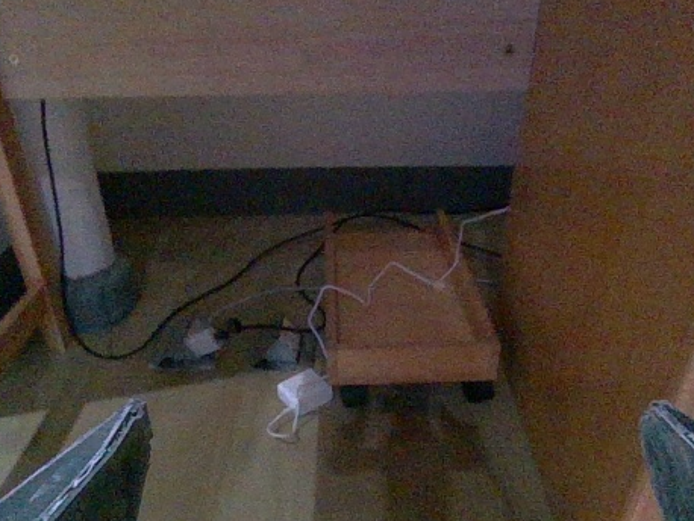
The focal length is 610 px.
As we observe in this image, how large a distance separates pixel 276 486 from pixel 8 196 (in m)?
0.573

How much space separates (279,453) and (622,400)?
1.520 feet

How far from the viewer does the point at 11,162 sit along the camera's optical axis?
86.2 centimetres

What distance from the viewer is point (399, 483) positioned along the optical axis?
775 millimetres

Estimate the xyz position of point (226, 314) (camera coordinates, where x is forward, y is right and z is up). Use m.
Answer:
(1.151, -0.231, -0.103)

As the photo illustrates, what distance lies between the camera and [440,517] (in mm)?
727

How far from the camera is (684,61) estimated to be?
453 mm

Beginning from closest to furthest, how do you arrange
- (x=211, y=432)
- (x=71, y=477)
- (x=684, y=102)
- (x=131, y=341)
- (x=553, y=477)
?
(x=71, y=477) → (x=684, y=102) → (x=553, y=477) → (x=211, y=432) → (x=131, y=341)

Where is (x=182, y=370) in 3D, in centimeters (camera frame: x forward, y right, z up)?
(99.5, -27.4, -18.3)

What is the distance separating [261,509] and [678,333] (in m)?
0.524

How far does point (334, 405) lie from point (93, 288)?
0.503 metres

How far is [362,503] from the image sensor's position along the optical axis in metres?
0.746

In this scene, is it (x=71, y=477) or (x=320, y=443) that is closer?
(x=71, y=477)

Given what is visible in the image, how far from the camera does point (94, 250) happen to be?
42.08 inches

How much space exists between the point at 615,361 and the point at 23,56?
0.817 m

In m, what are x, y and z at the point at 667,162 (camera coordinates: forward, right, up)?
(0.476, 0.251, 0.076)

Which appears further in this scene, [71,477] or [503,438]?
[503,438]

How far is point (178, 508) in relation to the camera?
0.745 metres

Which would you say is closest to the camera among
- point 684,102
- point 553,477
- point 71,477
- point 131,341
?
point 71,477

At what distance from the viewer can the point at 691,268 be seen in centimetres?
44.9

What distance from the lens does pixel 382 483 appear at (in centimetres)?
77.5

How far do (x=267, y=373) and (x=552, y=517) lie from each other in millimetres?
476

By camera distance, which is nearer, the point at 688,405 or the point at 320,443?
the point at 688,405
